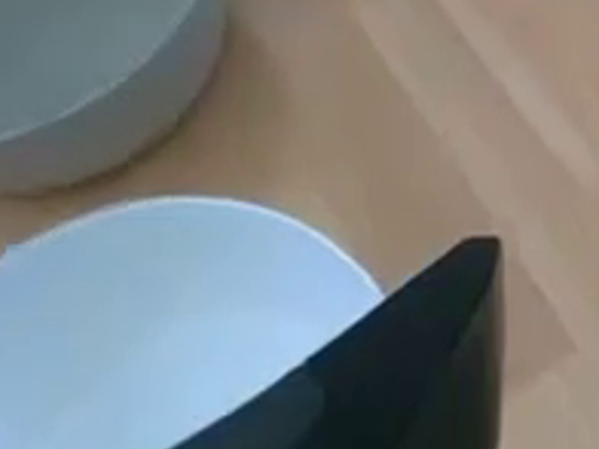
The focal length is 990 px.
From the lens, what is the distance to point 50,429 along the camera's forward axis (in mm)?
344

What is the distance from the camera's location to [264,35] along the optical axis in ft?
1.367

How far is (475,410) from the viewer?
89 millimetres

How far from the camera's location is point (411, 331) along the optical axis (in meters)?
0.084

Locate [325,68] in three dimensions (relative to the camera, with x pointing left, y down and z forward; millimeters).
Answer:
(-11, -62, 402)

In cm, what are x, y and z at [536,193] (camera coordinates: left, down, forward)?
(-8.5, -1.0, 35.3)

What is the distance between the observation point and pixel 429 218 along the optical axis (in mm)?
360

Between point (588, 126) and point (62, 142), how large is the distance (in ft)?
0.598

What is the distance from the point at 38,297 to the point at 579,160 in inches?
7.21

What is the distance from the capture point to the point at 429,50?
0.394 metres

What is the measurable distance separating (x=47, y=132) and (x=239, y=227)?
3.06 inches

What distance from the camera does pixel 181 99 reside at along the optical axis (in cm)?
38.5

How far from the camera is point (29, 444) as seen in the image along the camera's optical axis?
341 mm

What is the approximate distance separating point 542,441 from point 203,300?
117 millimetres

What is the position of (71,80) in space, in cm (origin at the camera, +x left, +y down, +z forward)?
(8.6, -5.8, 42.5)

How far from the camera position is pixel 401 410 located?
7.2 centimetres
